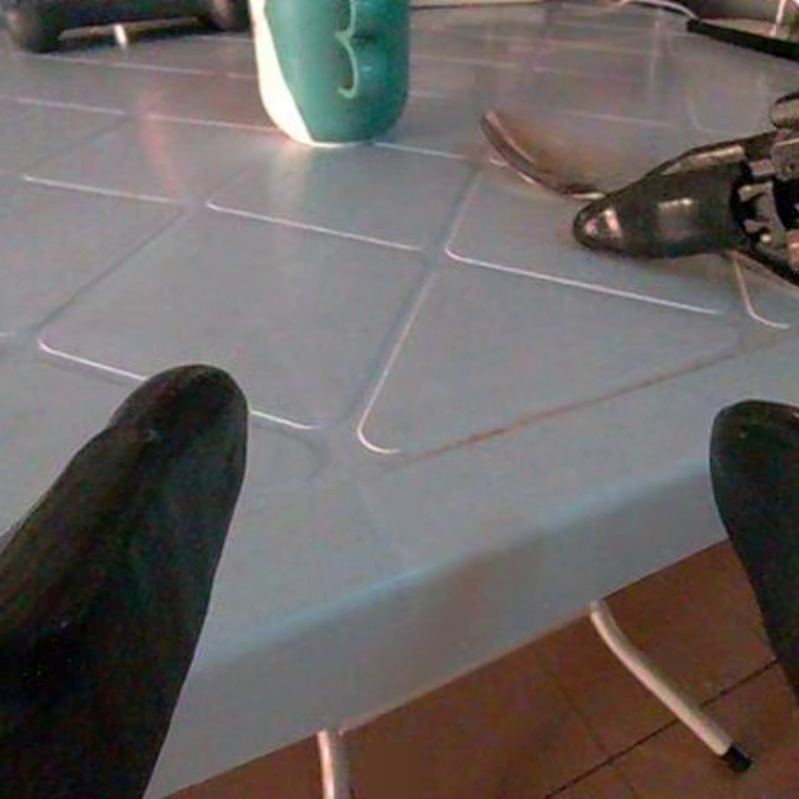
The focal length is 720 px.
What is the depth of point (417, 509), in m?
0.155
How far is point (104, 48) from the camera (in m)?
0.577
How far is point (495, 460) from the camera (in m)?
0.169
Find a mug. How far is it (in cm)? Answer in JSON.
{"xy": [328, 2], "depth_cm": 31.1}
